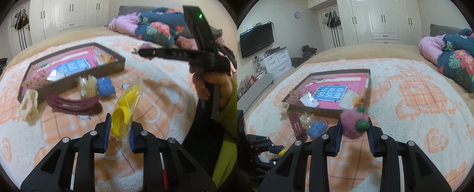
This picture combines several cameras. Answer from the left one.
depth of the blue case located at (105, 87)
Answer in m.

I'd say 0.169 m.

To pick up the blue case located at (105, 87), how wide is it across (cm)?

Around 3.1 cm, I'd say.

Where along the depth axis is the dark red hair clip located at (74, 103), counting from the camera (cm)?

14.9 cm from the camera.

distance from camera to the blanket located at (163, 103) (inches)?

Somewhere near 6.8 in.

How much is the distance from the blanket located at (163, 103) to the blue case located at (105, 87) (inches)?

My estimate is 4.7 in.

